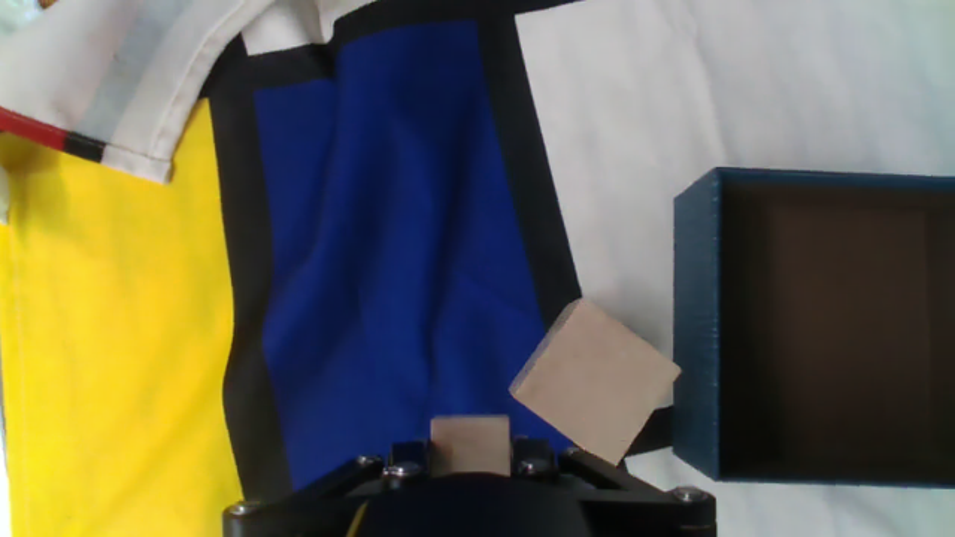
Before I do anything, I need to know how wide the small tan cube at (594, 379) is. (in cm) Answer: Around 6.1 centimetres
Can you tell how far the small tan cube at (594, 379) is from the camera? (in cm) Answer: Around 32.6 centimetres
